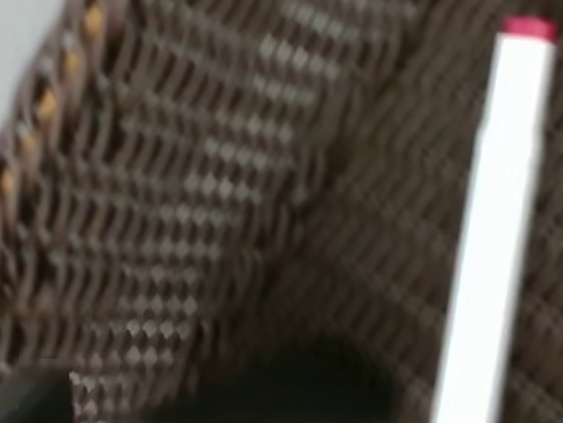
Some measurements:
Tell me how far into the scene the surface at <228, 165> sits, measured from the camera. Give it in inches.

Its depth is about 10.6 in.

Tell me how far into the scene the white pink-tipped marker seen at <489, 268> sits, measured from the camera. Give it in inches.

Its depth is about 9.8 in.

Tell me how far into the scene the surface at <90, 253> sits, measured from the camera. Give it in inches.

Its depth is about 10.2 in.

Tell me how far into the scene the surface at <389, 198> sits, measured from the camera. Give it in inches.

Its depth is about 11.0 in.

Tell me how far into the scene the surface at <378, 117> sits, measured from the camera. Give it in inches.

Its depth is about 11.0 in.

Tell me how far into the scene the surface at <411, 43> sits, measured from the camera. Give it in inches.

Its depth is about 10.7 in.

